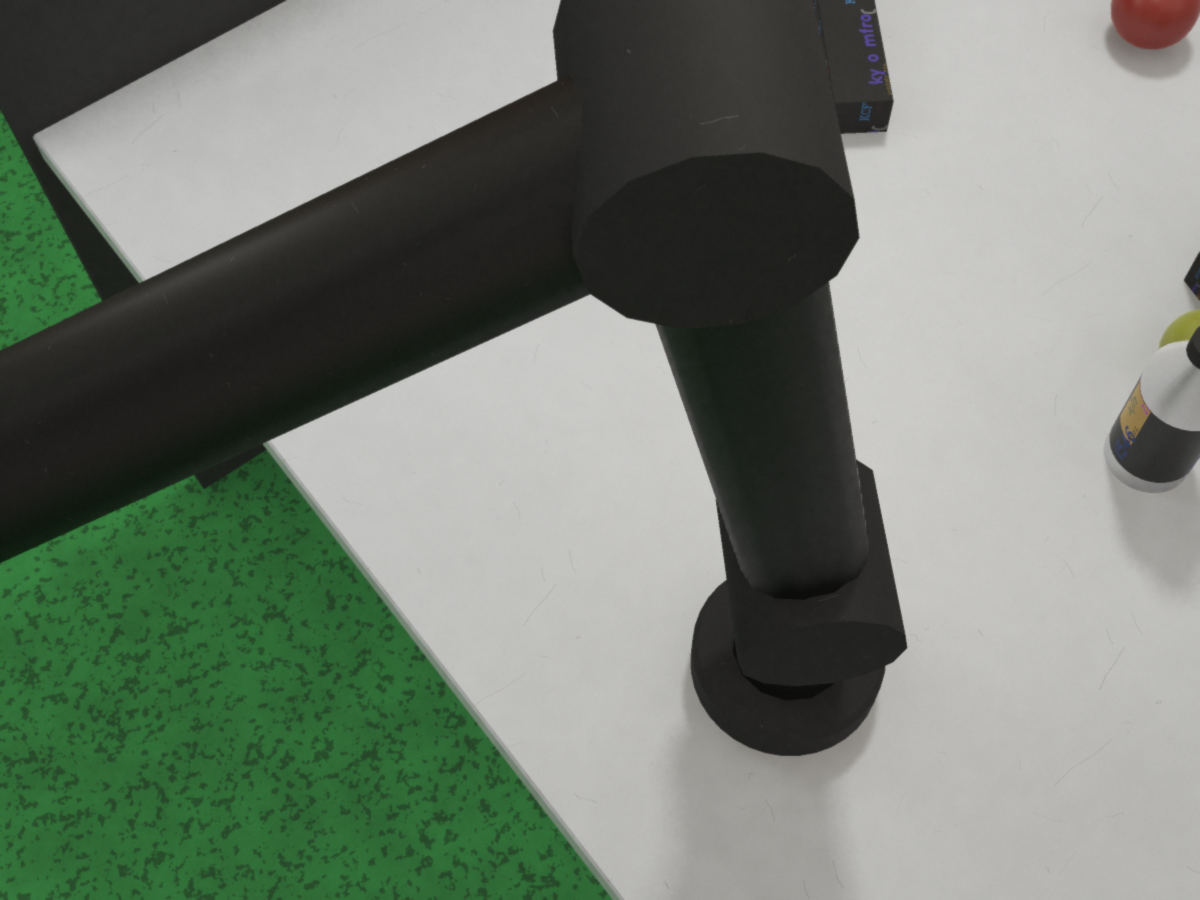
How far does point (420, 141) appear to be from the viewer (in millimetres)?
1199

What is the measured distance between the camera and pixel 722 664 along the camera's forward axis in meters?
0.94

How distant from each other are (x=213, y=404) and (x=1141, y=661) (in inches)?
26.98

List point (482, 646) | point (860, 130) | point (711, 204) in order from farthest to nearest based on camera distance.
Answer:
point (860, 130) > point (482, 646) > point (711, 204)

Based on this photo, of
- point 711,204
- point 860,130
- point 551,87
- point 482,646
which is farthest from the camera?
point 860,130

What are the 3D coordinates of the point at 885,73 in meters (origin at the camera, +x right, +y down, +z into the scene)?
(0.226, -0.298, 1.178)

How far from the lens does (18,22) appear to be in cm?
112.4

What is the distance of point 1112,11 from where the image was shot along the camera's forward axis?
47.93 inches

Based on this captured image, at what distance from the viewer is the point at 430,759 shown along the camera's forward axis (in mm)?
1567

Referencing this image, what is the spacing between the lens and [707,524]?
40.40 inches

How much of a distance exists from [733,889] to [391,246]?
1.800ft

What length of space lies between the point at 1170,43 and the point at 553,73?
0.50m

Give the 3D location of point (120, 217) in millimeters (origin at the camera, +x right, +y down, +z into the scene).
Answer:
(-375, -182, 1165)

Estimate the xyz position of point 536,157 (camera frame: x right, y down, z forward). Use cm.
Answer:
(-2.1, -9.6, 48.7)

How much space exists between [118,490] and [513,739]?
464mm

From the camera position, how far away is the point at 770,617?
0.79 m

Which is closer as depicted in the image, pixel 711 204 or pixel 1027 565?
pixel 711 204

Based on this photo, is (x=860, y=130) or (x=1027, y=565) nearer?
(x=1027, y=565)

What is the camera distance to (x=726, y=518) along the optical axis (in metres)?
0.74

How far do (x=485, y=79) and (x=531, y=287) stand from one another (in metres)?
0.77

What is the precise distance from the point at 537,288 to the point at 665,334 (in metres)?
0.10

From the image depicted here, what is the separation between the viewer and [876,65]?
1.18 metres
